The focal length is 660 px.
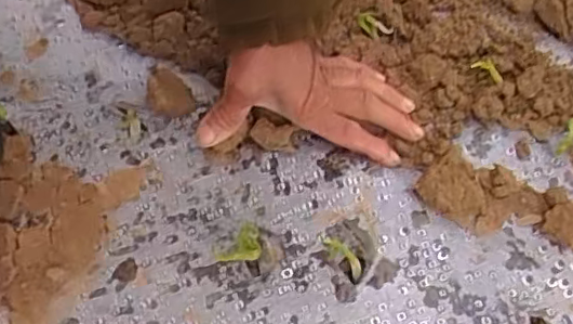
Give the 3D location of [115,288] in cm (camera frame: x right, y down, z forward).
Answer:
(-11.3, 8.4, 43.8)

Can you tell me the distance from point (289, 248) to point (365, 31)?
0.696 feet

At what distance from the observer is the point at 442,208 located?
441mm

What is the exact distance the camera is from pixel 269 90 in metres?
0.45

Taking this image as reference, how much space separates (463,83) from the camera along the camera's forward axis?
1.669 ft

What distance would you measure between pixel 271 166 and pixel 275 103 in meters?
0.05

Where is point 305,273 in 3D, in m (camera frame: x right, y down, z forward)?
(0.012, 0.073, 0.428)

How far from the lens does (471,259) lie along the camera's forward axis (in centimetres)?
42.4

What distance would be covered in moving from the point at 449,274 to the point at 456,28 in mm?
225

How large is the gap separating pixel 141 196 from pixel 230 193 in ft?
0.21

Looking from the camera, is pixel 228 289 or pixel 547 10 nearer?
pixel 228 289

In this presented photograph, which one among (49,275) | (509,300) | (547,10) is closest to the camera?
(509,300)

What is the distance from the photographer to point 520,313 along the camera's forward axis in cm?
40.0

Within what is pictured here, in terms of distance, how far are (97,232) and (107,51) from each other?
0.525ft

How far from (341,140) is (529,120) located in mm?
148

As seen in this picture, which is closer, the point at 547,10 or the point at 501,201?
the point at 501,201

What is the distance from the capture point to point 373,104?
47.3 cm

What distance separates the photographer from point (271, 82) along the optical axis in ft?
1.46

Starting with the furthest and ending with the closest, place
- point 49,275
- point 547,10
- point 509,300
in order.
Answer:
point 547,10
point 49,275
point 509,300

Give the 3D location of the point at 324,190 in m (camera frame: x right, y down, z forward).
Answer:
(0.027, 0.020, 0.459)

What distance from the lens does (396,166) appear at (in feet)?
1.53

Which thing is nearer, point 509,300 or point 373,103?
point 509,300

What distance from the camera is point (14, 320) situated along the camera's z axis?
435 mm
